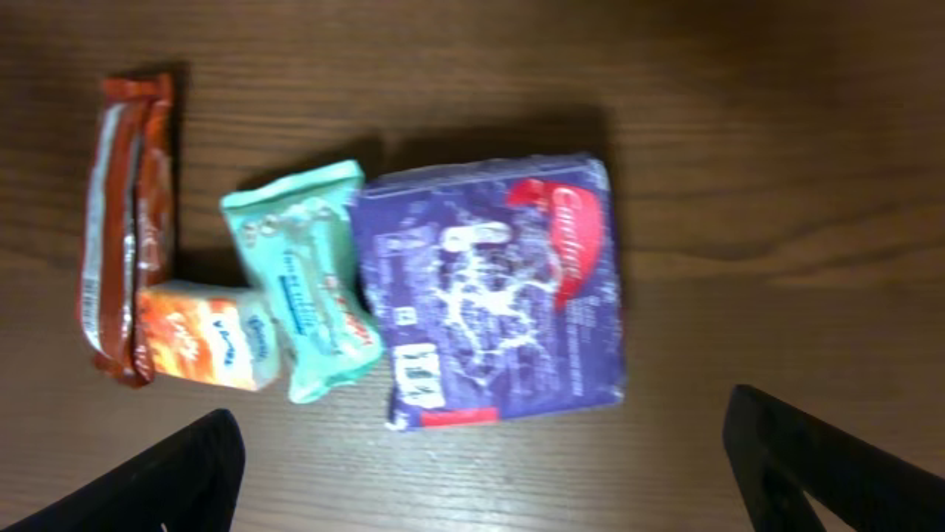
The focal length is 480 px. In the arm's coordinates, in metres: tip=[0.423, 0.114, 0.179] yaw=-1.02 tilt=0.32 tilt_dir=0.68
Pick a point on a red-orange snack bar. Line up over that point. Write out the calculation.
Red-orange snack bar: pixel (129, 200)
Spot straight below the gripper: (481, 310)
Offset right in the picture ≈ -0.192 m
Offset up in the picture ≈ 0.052 m
Picture right, in the arm's axes = (cos(yaw), sin(yaw)) = (cos(-1.02), sin(-1.02)) = (0.523, -0.852)
Picture up, in the arm's axes = (-sin(yaw), cos(yaw)) = (0.852, 0.523)
Move = offset right × picture right + offset up × picture up = -0.192 × (0.523, -0.852) + 0.052 × (0.852, 0.523) = (-0.056, 0.191) m
New position = tip + move = (0.423, 0.114) + (-0.056, 0.191) = (0.367, 0.305) m
Length of the move = √((-0.056)² + 0.191²) = 0.199 m
Already lined up (within 0.02 m)? 0.199 ≥ 0.02, so no
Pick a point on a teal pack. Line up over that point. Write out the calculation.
Teal pack: pixel (287, 216)
Spot straight below the gripper: (481, 310)
Offset right in the picture ≈ -0.099 m
Offset up in the picture ≈ 0.043 m
Picture right, in the arm's axes = (cos(yaw), sin(yaw)) = (cos(-1.02), sin(-1.02)) = (0.523, -0.852)
Picture up, in the arm's axes = (-sin(yaw), cos(yaw)) = (0.852, 0.523)
Move = offset right × picture right + offset up × picture up = -0.099 × (0.523, -0.852) + 0.043 × (0.852, 0.523) = (-0.015, 0.107) m
New position = tip + move = (0.423, 0.114) + (-0.015, 0.107) = (0.408, 0.221) m
Length of the move = √((-0.015)² + 0.107²) = 0.108 m
Already lined up (within 0.02 m)? 0.108 ≥ 0.02, so no
